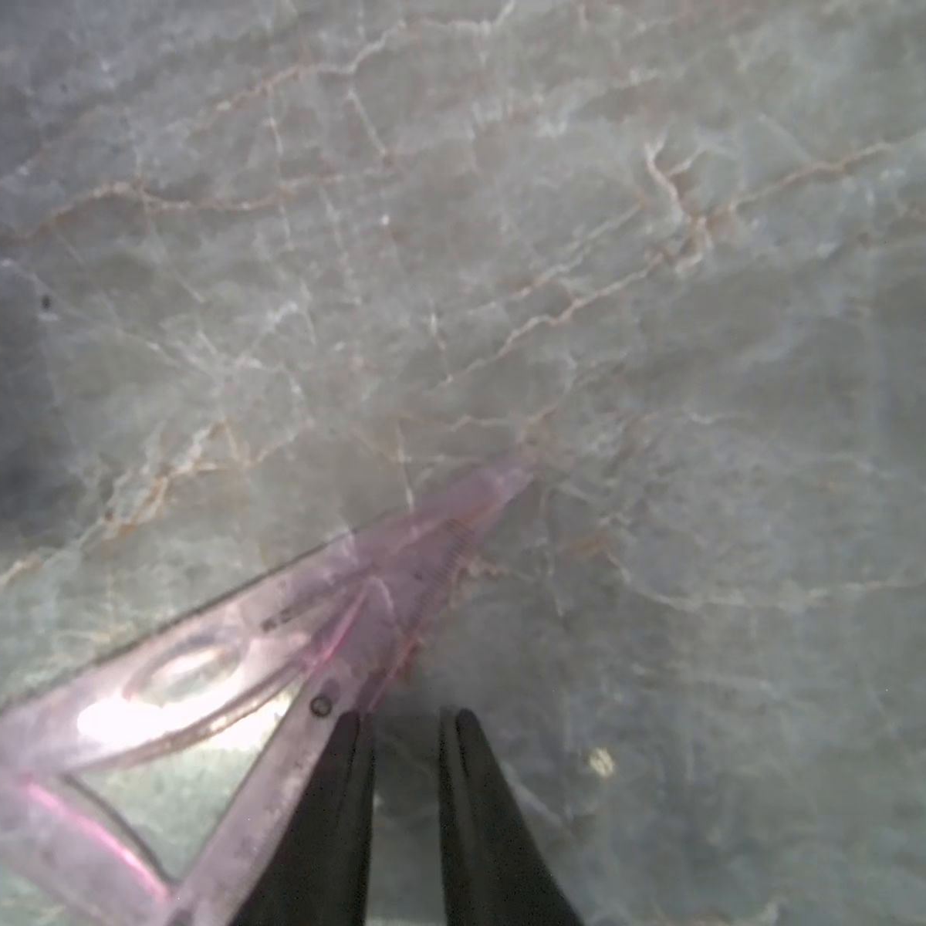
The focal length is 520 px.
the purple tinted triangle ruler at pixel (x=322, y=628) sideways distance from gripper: left 1.5 centimetres
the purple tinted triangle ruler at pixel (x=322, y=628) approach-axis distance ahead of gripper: 1.3 centimetres
